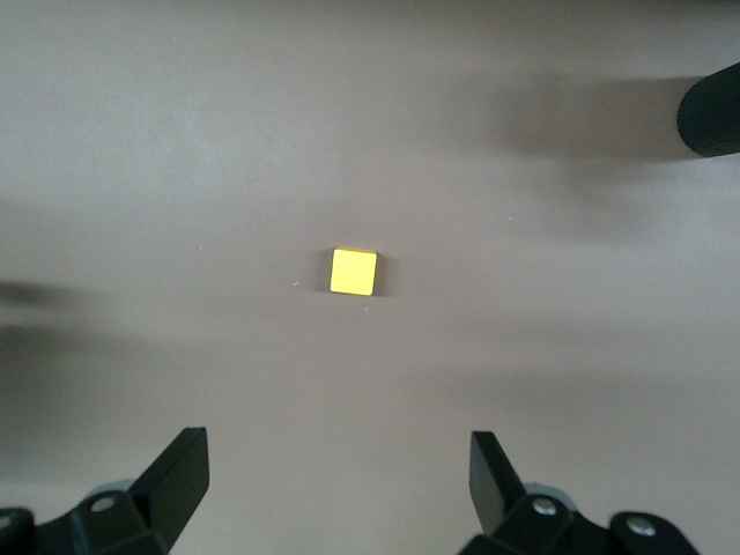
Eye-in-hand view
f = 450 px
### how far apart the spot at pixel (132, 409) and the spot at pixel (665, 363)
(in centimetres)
71.7

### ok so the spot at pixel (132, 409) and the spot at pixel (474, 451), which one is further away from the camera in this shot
spot at pixel (132, 409)

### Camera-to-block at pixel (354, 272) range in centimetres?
52.5

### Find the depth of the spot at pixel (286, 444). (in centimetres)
61.1

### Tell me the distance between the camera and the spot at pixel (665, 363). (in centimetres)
58.3

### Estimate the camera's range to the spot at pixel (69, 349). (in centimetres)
59.7

